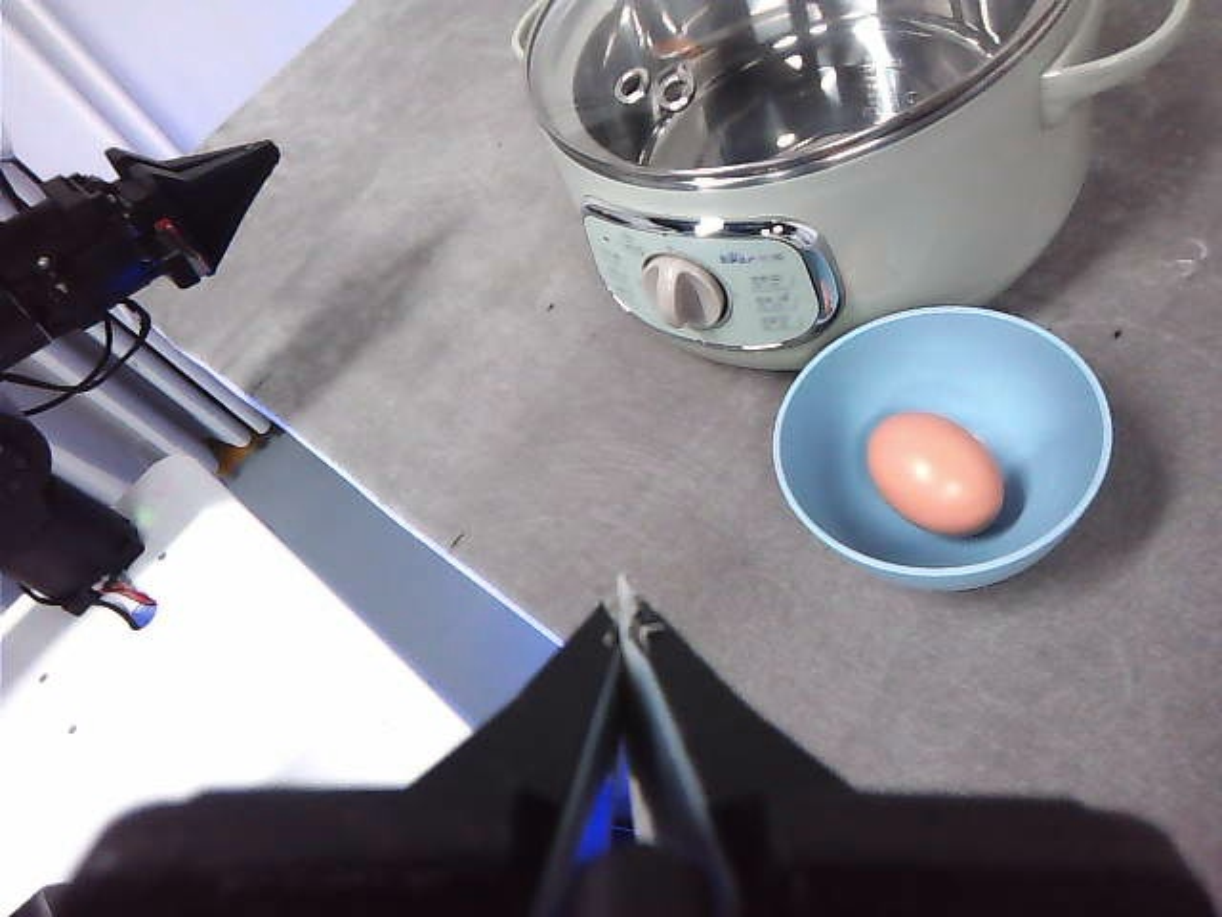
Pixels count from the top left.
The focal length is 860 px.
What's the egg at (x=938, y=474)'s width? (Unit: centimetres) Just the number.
4.2
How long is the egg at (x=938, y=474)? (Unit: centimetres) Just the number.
5.9
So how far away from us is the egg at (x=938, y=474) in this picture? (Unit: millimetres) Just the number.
333
